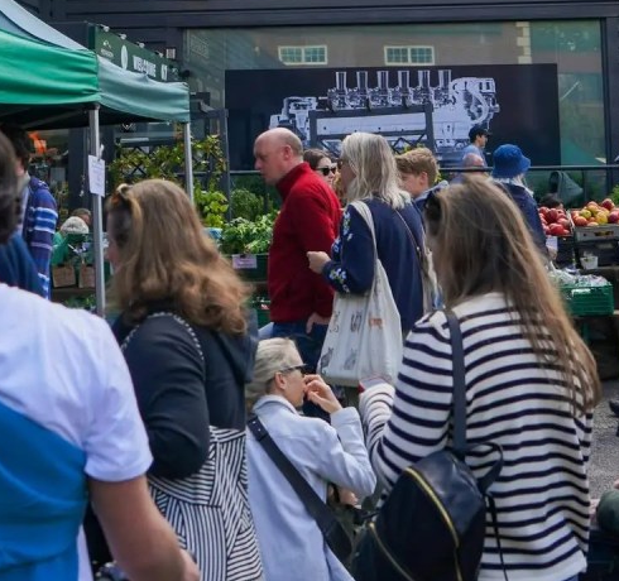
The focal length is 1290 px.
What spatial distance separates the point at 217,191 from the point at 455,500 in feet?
34.6

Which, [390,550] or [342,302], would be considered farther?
[342,302]

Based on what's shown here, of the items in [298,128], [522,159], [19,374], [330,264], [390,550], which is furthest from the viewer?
[298,128]

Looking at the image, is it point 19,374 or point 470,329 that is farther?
point 470,329

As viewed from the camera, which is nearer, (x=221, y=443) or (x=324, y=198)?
(x=221, y=443)

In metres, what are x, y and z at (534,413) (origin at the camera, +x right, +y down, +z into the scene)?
(0.46, 0.25, 2.65)

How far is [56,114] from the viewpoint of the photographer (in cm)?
902

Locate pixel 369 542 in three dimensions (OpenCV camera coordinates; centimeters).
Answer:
(12, 52, 263)

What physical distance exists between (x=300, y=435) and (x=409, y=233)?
6.63 ft

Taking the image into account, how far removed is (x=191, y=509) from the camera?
108 inches

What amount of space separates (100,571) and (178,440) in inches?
12.0

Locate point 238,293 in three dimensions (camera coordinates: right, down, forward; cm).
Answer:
(-16, 1, 295)

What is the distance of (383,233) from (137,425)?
4166 mm

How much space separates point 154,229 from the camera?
291 cm

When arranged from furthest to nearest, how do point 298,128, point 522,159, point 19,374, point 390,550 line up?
point 298,128 > point 522,159 > point 390,550 > point 19,374

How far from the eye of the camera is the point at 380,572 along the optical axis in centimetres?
255

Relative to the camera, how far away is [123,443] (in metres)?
1.83

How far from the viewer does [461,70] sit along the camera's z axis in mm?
18978

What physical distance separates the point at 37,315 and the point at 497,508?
1222 millimetres

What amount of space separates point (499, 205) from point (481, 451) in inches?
21.2

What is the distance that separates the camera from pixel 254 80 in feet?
60.9

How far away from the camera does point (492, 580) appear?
2.64m

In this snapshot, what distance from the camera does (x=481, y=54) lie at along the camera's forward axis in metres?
19.2
